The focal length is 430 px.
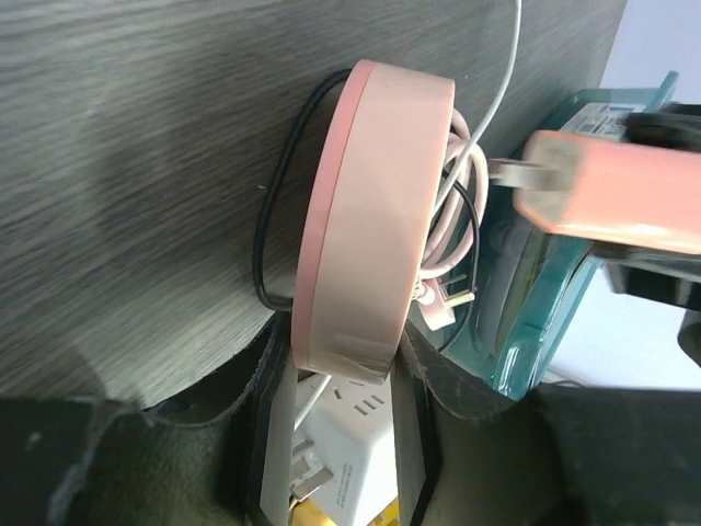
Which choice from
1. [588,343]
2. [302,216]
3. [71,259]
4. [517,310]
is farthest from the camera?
[588,343]

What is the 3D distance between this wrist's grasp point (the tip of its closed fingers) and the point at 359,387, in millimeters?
75

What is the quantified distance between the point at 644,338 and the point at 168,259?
2.786ft

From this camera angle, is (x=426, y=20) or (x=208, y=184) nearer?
(x=208, y=184)

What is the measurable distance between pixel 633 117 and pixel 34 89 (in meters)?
0.15

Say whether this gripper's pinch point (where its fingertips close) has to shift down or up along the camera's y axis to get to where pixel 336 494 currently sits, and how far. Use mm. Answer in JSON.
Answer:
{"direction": "down", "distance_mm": 86}

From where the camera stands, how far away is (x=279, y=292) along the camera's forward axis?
176mm

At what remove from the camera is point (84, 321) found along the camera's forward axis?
11.3 centimetres

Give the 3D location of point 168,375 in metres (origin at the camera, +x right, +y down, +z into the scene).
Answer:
(-0.062, 0.037, 0.145)

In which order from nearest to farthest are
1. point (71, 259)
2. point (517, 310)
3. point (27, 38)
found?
point (27, 38) → point (71, 259) → point (517, 310)

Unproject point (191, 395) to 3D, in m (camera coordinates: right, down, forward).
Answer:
(-0.029, 0.023, 0.077)

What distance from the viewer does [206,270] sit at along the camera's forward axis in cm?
14.1

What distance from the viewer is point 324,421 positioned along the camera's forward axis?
0.19m

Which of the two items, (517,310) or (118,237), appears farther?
(517,310)

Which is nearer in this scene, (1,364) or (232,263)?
(1,364)

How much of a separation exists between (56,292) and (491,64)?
0.25 meters

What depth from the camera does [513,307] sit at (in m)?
0.29

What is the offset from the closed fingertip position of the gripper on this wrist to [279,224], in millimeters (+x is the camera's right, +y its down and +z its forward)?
(-23, -34, 12)

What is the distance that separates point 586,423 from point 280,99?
0.13m

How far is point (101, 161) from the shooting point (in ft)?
0.33

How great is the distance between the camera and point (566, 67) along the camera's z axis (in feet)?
1.30

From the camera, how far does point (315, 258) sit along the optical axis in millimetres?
98

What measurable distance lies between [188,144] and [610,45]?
58.4 centimetres

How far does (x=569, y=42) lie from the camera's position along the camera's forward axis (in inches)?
14.71

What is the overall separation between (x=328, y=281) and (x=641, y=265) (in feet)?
0.34

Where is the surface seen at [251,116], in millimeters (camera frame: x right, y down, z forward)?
(-31, -46, 132)

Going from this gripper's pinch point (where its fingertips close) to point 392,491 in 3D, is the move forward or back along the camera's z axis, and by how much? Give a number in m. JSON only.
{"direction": "forward", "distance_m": 0.066}
